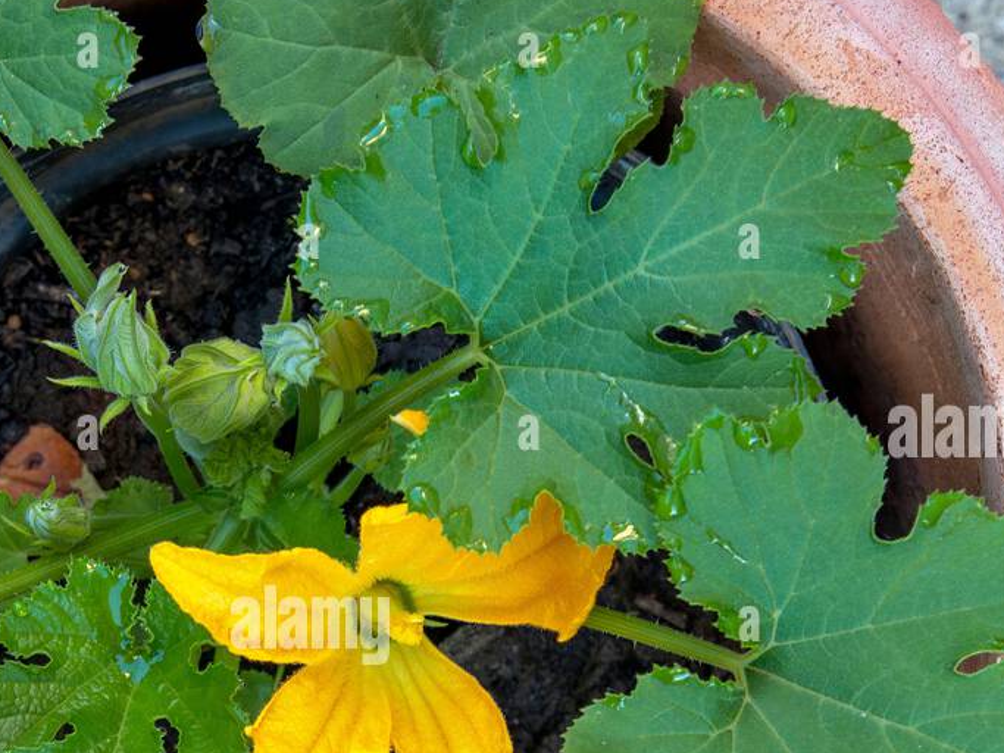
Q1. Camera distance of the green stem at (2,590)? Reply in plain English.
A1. The camera is separated from the green stem at (2,590) by 63.6 cm.

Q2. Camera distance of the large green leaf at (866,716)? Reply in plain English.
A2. The camera is separated from the large green leaf at (866,716) by 60.4 cm.

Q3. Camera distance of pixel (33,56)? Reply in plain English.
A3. The camera is separated from pixel (33,56) by 62.9 cm.

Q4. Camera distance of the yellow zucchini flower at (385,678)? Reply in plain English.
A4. The camera is separated from the yellow zucchini flower at (385,678) by 60.6 cm.

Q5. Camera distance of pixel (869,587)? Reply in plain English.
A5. The camera is separated from pixel (869,587) by 59.9 cm.

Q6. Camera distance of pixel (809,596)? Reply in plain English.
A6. The camera is separated from pixel (809,596) by 60.2 cm.

